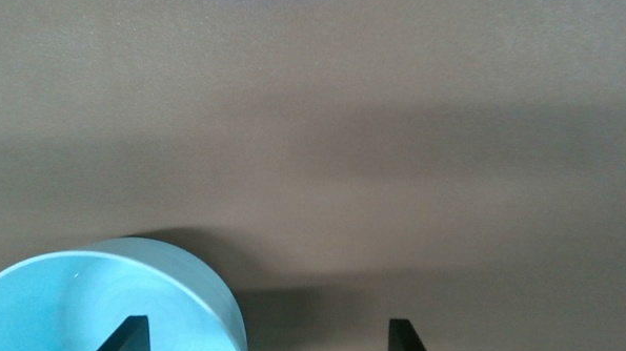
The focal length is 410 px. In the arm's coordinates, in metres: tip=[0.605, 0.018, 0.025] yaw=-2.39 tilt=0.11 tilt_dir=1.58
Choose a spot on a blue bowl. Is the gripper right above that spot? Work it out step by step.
Blue bowl: at (45, 313)
Where the gripper would land: (279, 298)
Error right in the picture ≈ -0.106 m
Error up in the picture ≈ -0.005 m
Picture right, in the arm's axes = (cos(yaw), sin(yaw)) = (cos(-2.39), sin(-2.39)) = (-0.731, -0.683)
Picture up, in the arm's axes = (-sin(yaw), cos(yaw)) = (0.683, -0.731)
Move = error right × picture right + error up × picture up = -0.106 × (-0.731, -0.683) + (-0.005) × (0.683, -0.731) = (0.074, 0.076) m
New position = tip + move = (0.605, 0.018) + (0.074, 0.076) = (0.679, 0.094) m
Length of the move = √(0.074² + 0.076²) = 0.106 m
Lined up (within 0.02 m)? 0.106 ≥ 0.02, so no
